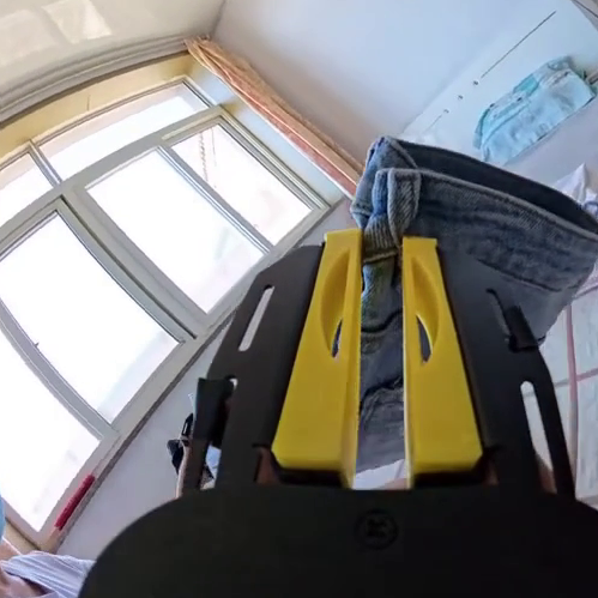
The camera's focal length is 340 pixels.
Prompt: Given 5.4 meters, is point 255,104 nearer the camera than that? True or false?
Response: True.

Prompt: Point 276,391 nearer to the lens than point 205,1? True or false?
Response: True.

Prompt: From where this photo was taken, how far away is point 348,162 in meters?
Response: 2.40 meters.

